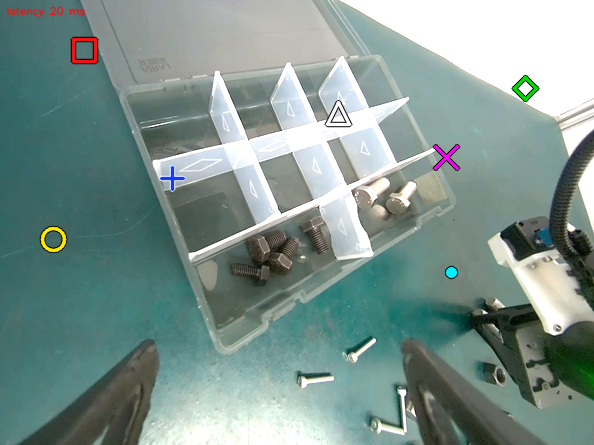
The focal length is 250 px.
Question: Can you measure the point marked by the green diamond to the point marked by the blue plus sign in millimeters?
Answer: 714 millimeters

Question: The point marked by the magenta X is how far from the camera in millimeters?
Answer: 390 millimeters

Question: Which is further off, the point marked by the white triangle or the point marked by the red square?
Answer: the point marked by the white triangle

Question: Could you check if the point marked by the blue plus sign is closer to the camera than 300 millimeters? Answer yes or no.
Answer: yes

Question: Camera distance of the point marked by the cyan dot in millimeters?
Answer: 334 millimeters

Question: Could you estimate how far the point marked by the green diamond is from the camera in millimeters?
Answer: 547 millimeters

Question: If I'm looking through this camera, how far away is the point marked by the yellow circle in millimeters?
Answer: 172 millimeters

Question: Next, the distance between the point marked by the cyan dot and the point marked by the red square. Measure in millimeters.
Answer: 458 millimeters

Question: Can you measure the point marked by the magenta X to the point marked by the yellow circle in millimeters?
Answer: 470 millimeters

